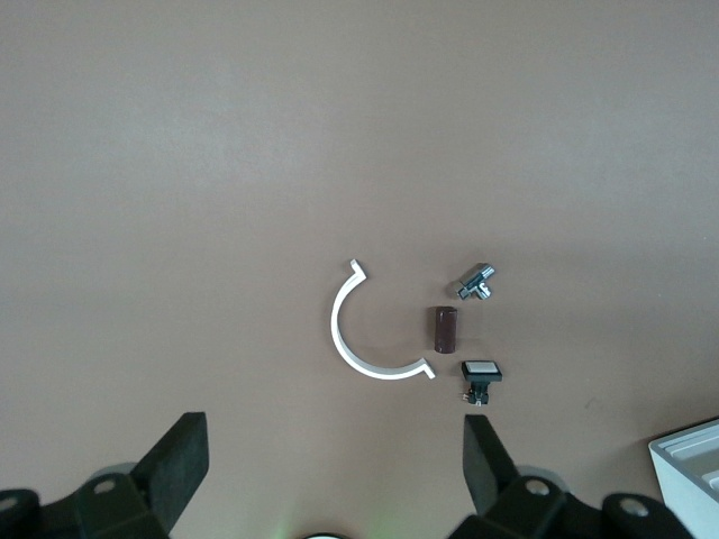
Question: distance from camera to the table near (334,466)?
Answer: Approximately 66.3 cm.

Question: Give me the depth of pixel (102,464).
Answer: About 66.1 cm.

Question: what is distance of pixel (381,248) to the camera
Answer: Its depth is about 59.9 cm.

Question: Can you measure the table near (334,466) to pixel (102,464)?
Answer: I'd say 35.5 cm.

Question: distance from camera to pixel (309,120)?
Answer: 56.6 cm or so.

